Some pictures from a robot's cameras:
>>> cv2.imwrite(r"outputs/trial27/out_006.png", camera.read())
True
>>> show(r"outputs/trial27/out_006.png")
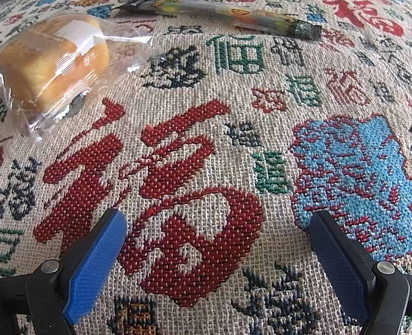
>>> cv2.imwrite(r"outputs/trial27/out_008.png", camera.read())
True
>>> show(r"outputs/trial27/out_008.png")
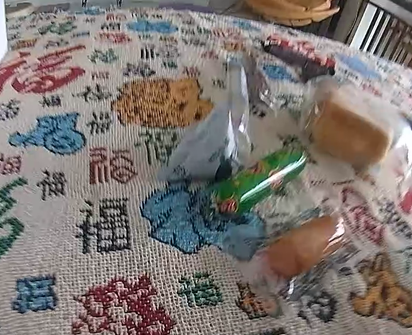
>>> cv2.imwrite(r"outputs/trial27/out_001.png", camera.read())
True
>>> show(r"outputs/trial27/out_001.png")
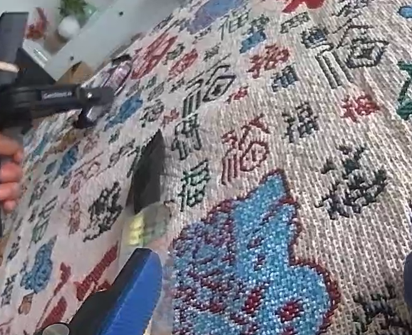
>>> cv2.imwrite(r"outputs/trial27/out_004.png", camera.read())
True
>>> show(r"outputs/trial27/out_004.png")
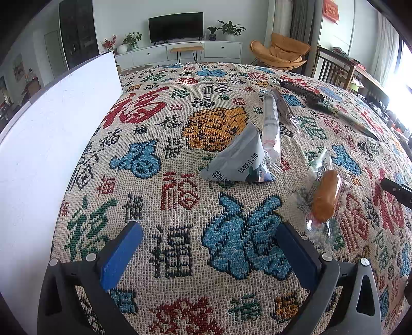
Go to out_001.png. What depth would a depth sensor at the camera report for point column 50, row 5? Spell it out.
One hundred eleven inches

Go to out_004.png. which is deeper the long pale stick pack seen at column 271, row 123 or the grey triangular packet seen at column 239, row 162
The long pale stick pack

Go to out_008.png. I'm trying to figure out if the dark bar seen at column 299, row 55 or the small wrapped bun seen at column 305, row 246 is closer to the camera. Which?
The small wrapped bun

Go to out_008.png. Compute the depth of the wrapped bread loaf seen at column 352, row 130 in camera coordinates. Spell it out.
Ten inches

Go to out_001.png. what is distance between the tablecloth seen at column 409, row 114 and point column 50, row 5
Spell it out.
One hundred twenty-nine inches

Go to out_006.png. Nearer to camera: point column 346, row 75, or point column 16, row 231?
Point column 16, row 231

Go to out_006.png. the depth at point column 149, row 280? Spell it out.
Four inches

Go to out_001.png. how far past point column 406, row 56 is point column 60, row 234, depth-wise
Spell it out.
Six inches

